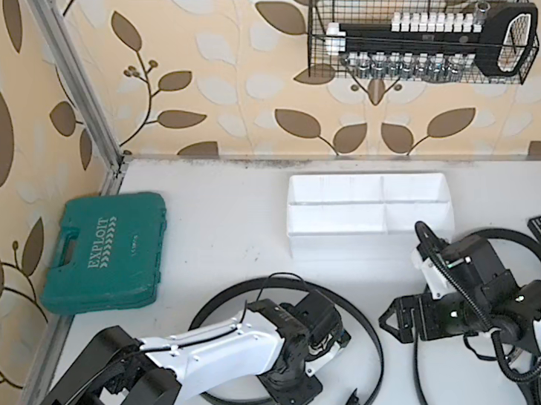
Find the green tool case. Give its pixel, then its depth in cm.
(110, 249), 100.9 cm
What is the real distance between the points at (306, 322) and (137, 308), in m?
0.41
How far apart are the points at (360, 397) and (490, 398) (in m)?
0.21
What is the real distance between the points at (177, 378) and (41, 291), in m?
0.63
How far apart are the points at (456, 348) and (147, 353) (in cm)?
58.8
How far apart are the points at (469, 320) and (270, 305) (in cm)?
26.1
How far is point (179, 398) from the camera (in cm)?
47.1
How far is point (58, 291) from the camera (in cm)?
97.4
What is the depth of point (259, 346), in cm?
60.2
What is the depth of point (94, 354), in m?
0.48
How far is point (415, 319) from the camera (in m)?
0.78
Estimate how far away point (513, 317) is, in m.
0.63
